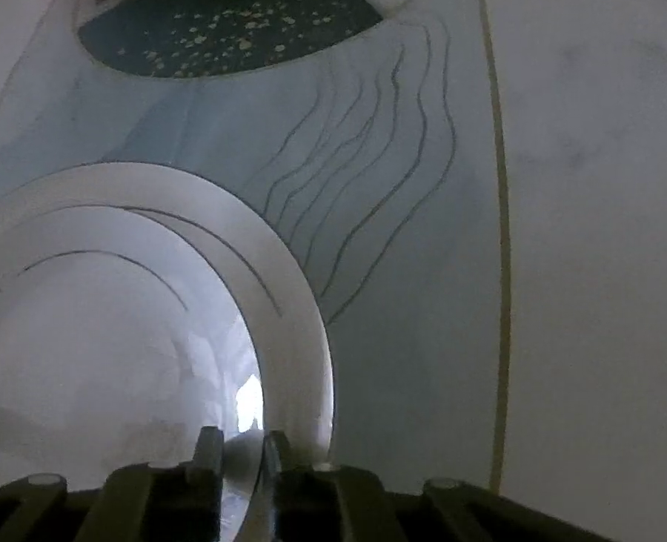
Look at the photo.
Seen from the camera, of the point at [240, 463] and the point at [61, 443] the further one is the point at [61, 443].
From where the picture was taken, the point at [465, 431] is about 0.184 meters away.
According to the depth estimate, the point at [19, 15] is 0.341 meters from the camera.
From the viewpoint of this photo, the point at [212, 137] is 0.254 meters away.
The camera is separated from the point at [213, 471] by 0.099 meters.
